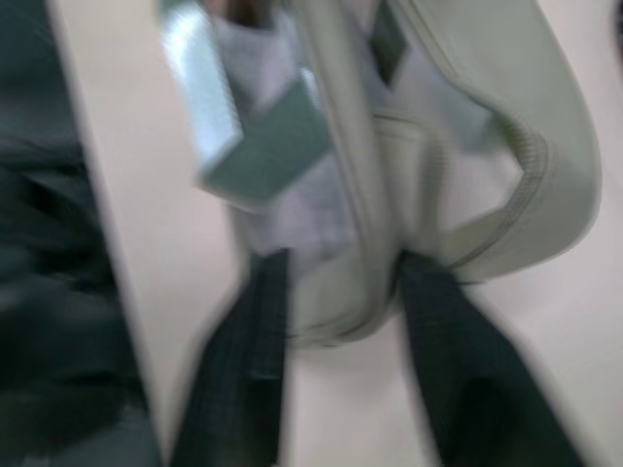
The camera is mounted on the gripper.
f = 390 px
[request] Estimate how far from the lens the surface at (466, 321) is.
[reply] Around 71 mm
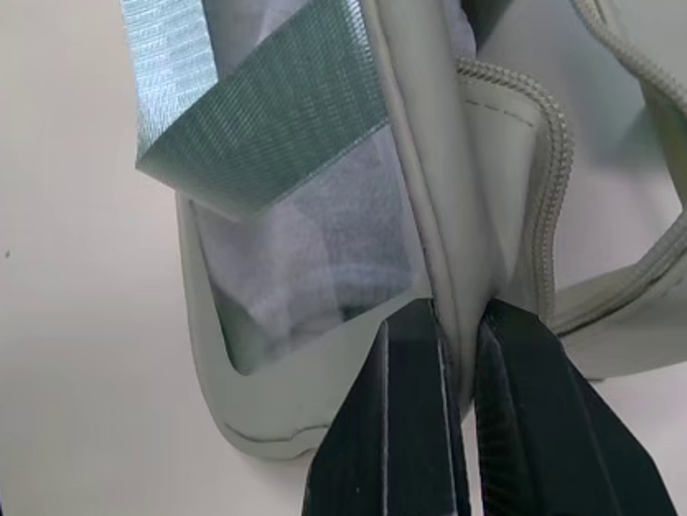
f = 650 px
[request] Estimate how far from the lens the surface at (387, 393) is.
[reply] Around 70 mm
